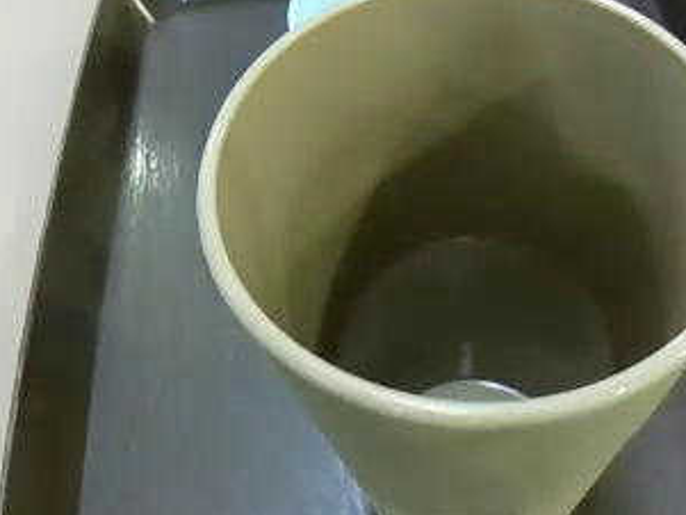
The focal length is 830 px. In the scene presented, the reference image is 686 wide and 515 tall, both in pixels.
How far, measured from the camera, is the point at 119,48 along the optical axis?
0.378 metres

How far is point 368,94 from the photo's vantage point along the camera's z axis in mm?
161

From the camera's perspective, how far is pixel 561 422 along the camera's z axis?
10.0cm

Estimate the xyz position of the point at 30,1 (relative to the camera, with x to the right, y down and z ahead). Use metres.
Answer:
(-0.181, -0.154, 0.449)

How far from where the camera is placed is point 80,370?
0.295 meters

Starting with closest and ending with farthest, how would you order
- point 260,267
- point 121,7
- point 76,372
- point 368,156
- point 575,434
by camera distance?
point 575,434 → point 260,267 → point 368,156 → point 76,372 → point 121,7

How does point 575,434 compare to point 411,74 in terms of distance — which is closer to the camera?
point 575,434

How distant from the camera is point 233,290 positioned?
11.5 cm

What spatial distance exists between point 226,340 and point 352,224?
12.7 cm

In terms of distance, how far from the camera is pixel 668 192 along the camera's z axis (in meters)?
0.147

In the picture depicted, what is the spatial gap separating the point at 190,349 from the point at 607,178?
179 millimetres

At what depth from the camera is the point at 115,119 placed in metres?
0.359

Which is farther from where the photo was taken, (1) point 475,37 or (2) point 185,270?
(2) point 185,270

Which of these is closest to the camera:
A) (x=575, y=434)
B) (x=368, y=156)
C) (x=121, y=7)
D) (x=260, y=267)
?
(x=575, y=434)

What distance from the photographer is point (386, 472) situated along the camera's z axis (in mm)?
134

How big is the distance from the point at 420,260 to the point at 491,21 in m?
0.073

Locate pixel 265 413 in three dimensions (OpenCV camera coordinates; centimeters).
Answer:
(-2.7, 5.3, 27.9)

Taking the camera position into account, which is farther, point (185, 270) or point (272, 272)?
point (185, 270)

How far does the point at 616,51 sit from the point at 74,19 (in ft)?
1.183

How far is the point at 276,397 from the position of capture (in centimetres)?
28.2

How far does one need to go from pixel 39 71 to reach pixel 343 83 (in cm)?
30.7

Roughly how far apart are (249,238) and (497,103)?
6.2 cm

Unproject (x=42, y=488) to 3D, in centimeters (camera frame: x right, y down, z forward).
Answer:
(-10.3, 7.7, 26.1)
